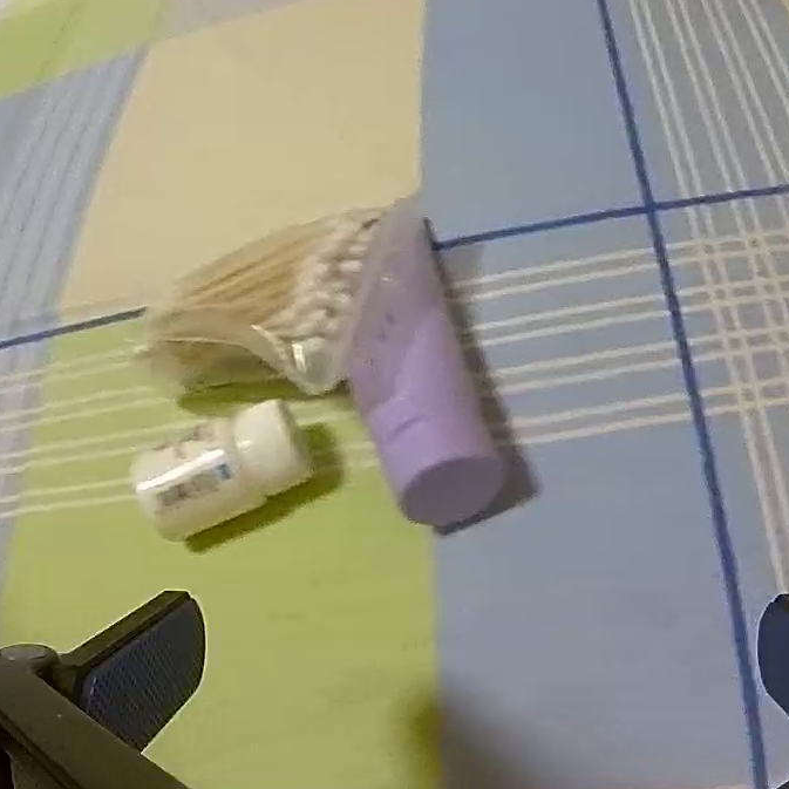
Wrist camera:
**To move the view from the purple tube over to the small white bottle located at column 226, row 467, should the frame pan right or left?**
Left.

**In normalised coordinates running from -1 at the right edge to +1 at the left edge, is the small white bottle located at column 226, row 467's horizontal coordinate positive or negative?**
Positive.

